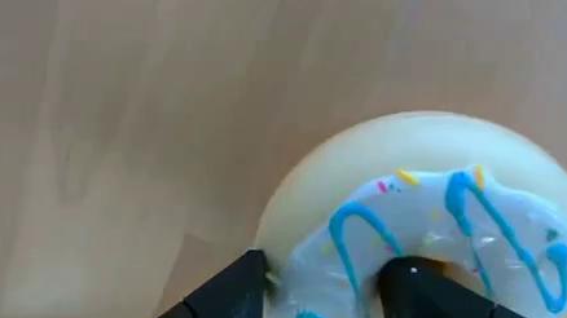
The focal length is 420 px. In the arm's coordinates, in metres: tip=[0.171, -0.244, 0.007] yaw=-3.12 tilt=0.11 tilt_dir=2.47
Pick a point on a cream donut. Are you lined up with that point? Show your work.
Cream donut: at (436, 255)
Going straight down, the gripper lands at: (309, 266)
Offset right in the picture ~ 0.026 m
Offset up in the picture ~ 0.011 m
Picture right, in the arm's axes = (cos(yaw), sin(yaw)) = (cos(-3.12), sin(-3.12)) = (-1.000, -0.022)
Picture up, in the arm's axes = (-sin(yaw), cos(yaw)) = (0.022, -1.000)
Move = offset right * picture right + offset up * picture up = 0.026 * (-1.000, -0.022) + 0.011 * (0.022, -1.000) = (-0.026, -0.012) m
Goal = tip + move = (0.171, -0.244) + (-0.026, -0.012) = (0.145, -0.256) m
Distance to move = sqrt((-0.026)**2 + (-0.012)**2) = 0.029 m
Lined up (within 0.02 m)? 0.029 >= 0.02, so no
